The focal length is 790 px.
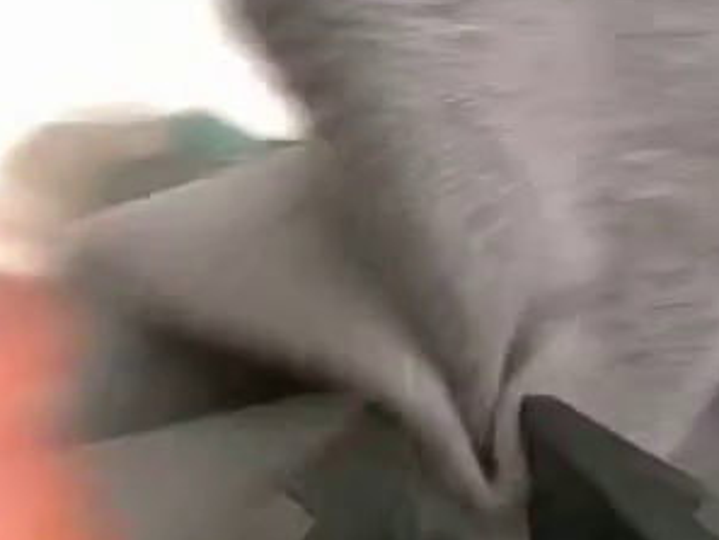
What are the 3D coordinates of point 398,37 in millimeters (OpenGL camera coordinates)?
(7, 39, -135)

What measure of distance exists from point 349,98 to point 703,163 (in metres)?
0.075

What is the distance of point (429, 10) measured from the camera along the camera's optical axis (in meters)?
0.140

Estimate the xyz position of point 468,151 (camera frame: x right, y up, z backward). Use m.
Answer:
(0.019, 0.020, -0.134)

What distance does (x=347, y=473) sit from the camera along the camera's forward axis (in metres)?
0.078

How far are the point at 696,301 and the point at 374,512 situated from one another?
0.333 feet

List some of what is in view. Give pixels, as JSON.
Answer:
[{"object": "dark grey towel", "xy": [453, 395]}]

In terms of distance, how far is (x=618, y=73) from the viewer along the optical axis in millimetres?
154

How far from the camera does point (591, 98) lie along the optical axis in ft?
0.497

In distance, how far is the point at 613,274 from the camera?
0.144 metres

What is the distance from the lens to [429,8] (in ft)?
0.458

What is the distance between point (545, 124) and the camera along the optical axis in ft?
0.477

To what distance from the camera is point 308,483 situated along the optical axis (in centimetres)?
7.6

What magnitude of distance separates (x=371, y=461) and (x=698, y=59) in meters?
0.119

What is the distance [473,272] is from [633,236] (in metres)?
0.042
